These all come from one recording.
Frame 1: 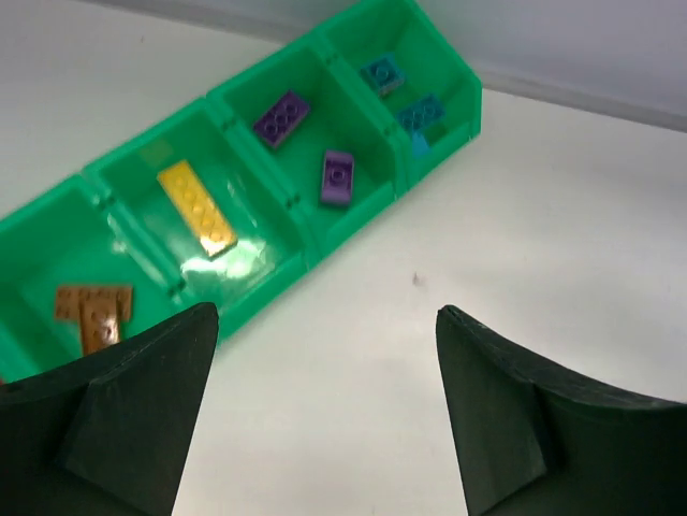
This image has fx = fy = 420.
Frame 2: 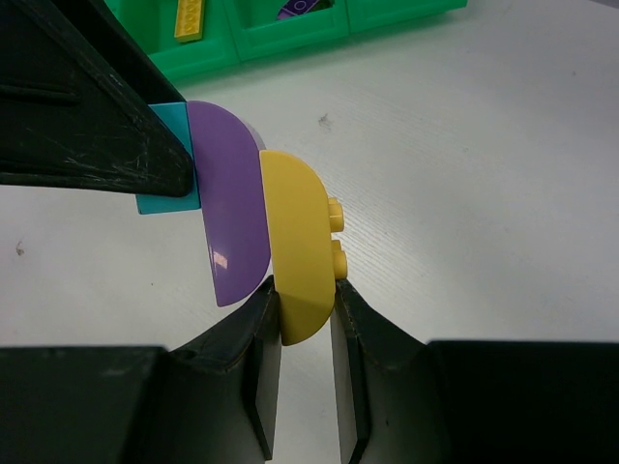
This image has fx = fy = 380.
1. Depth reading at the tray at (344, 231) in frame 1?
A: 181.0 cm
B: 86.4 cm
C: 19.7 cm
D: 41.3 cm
D: 41.3 cm
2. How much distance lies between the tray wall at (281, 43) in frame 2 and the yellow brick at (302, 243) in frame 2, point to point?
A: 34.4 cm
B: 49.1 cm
A: 34.4 cm
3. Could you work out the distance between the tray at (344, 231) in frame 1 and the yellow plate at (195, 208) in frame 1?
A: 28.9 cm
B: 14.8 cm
B: 14.8 cm
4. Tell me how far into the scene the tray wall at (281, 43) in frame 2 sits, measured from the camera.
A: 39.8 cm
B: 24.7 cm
A: 39.8 cm
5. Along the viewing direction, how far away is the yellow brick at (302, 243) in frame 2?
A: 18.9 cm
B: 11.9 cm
B: 11.9 cm
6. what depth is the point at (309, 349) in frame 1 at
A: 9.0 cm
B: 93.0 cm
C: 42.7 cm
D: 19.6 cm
C: 42.7 cm
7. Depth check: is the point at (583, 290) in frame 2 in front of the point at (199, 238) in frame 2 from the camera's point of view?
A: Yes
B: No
A: Yes
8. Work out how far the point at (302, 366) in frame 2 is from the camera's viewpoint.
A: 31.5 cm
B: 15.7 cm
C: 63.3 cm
A: 31.5 cm
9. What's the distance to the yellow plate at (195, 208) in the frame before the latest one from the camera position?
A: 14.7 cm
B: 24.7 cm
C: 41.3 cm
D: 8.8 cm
C: 41.3 cm
